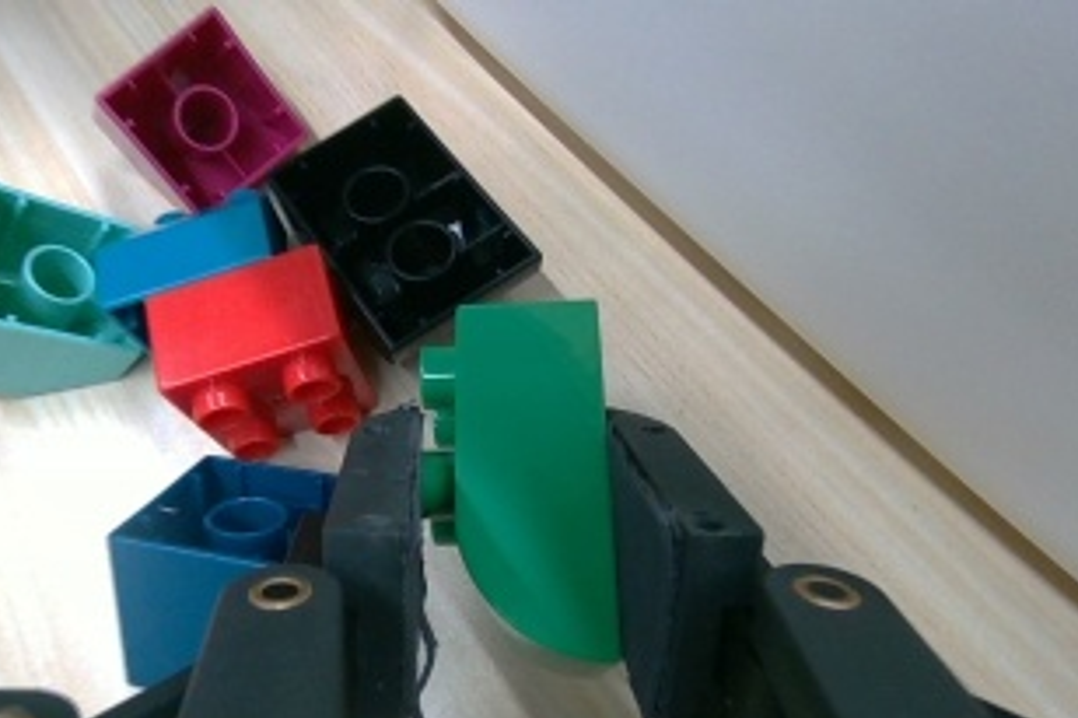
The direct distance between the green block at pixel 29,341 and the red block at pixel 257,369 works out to 5 cm.
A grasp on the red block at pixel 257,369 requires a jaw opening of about 3 cm.
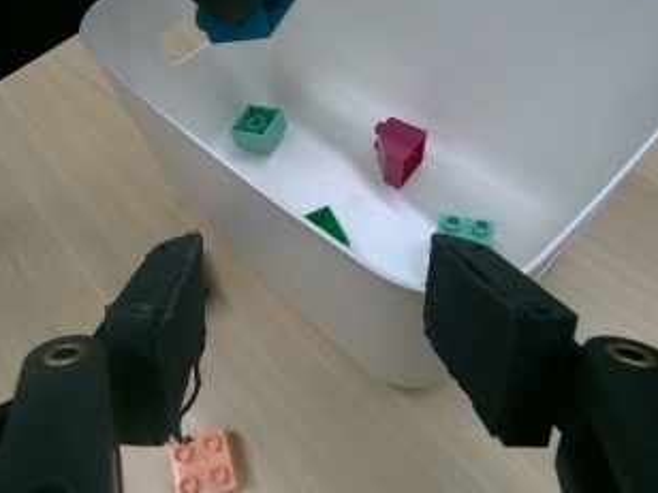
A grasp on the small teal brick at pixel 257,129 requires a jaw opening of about 4 cm.
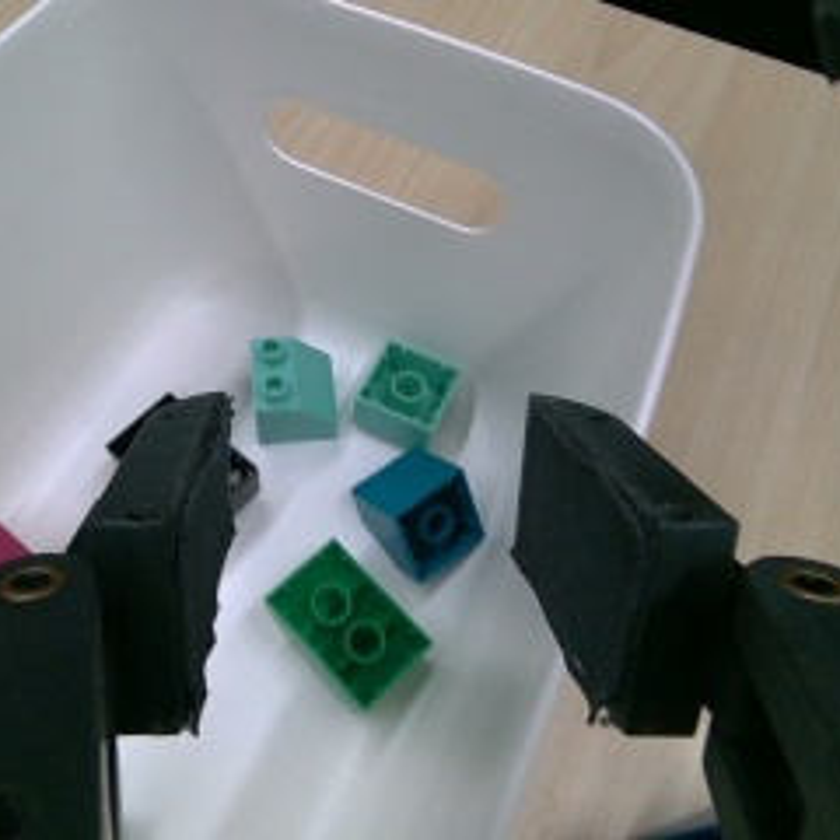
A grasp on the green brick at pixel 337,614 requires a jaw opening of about 3 cm.
